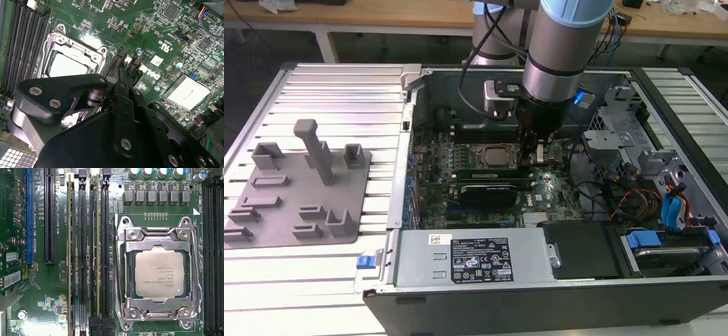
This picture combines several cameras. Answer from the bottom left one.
**Question:** How wide do my fingers need to spread to hold the processor socket near column 159, row 272? (in cm)
**Answer:** About 4.5 centimeters

